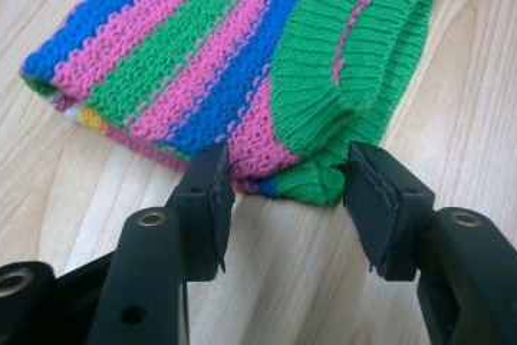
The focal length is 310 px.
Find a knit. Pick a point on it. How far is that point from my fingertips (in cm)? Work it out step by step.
Where the fingertips would meet: pixel (293, 178), depth ~ 11.2 cm
Knit: pixel (270, 75), depth ~ 11.4 cm
Forward = object depth - fingertip depth = 11.4 - 11.2 = 0.2 cm
Right of the fingertips ~ -0.8 cm
Down from the fingertips ~ -3.8 cm
Total distance = sqrt(forward**2 + right**2 + down**2) = sqrt(0.2**2 + (-0.8)**2 + (-3.8)**2) = 3.9 cm
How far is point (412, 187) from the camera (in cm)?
7.3
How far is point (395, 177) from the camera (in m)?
0.077
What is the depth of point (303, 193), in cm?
10.7
